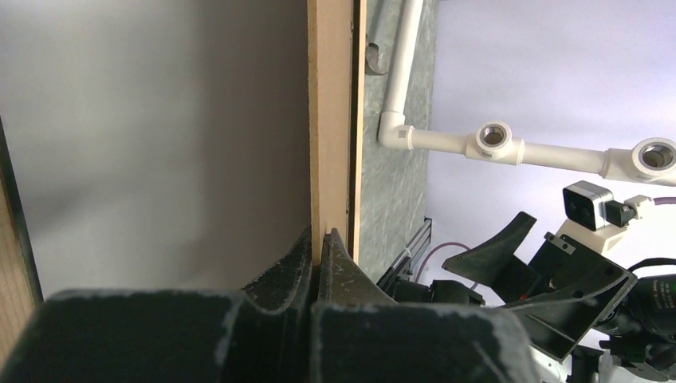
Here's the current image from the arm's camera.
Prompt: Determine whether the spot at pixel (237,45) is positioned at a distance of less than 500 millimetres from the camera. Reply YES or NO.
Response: YES

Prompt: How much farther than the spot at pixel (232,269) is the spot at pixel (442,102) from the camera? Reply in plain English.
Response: The spot at pixel (442,102) is 507 millimetres farther back.

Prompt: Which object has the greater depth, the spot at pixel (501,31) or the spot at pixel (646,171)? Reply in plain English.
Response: the spot at pixel (501,31)

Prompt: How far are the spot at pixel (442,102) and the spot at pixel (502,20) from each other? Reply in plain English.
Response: It comes to 193 millimetres.

